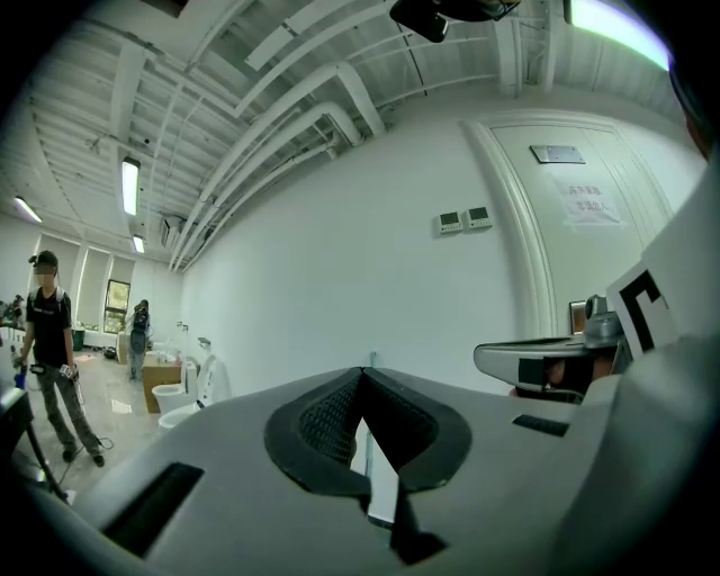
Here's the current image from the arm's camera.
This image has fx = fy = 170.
The spot at pixel (501, 353) is how far from the camera? 0.115m.
camera to the spot at pixel (497, 351) distance pls 0.120m.
In terms of depth, which comes first from the camera: the spot at pixel (312, 142) or the spot at pixel (296, 335)? The spot at pixel (296, 335).
Estimate the camera's range to the spot at pixel (296, 143). 1.186m.
So how far is the spot at pixel (296, 143) from the spot at pixel (497, 351)? 1.837m.
what is distance of the spot at pixel (475, 252) to the camera 0.551m.
